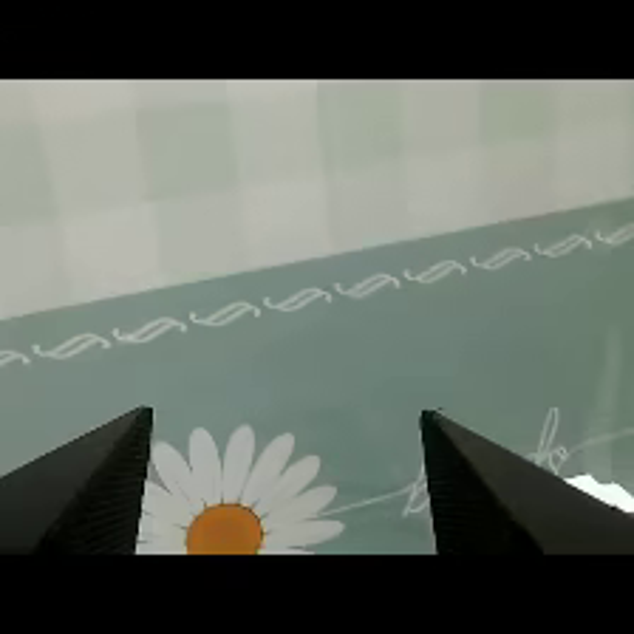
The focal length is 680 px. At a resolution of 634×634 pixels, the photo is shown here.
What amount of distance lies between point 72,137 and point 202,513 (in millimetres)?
187

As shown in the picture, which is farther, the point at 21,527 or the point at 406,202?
the point at 406,202

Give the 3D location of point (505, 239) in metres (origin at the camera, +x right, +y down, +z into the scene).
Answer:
(0.107, -0.046, 0.347)

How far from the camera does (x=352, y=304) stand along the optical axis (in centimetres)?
33.6

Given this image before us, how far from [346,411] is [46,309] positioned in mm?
152

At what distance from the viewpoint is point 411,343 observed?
0.35m

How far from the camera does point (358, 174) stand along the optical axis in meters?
0.32

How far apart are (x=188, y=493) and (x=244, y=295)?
0.335 feet

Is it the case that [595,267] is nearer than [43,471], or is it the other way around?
[43,471]

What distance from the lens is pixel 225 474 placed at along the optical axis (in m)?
0.34

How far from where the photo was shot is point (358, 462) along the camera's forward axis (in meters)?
0.35

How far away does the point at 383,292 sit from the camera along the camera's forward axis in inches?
13.31

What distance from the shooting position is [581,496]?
85mm

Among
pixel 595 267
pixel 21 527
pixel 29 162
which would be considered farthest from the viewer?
pixel 595 267

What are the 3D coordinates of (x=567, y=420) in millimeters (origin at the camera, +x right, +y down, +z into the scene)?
(151, 51, 377)

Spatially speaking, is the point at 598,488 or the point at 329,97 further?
the point at 598,488

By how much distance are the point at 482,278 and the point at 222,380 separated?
0.14m

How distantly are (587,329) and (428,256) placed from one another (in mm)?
103

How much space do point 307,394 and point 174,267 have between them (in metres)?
0.09

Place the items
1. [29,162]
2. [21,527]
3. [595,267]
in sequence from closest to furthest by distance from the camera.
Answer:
[21,527], [29,162], [595,267]

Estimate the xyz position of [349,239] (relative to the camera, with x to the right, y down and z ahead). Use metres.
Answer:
(0.026, -0.043, 0.328)

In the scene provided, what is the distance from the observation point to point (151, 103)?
0.29m

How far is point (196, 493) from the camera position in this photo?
0.34 metres
